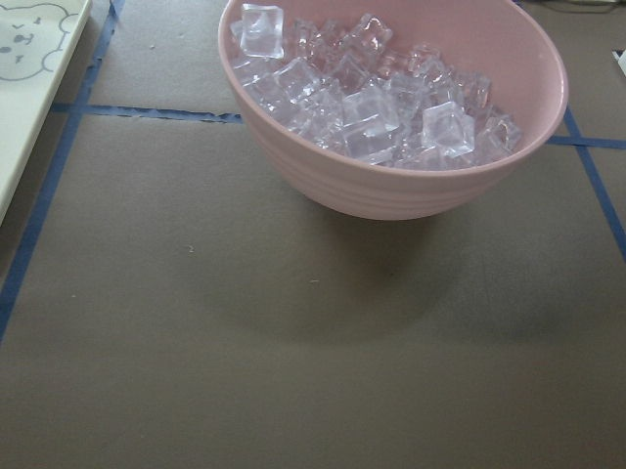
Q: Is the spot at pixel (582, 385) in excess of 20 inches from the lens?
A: no
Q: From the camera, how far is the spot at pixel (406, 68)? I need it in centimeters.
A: 33.5
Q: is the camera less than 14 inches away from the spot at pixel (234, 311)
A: yes
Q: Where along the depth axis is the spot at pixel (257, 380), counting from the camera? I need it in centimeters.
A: 24.8
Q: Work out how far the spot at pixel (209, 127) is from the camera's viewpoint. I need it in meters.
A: 0.345
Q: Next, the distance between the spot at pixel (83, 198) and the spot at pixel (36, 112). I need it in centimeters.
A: 8.2
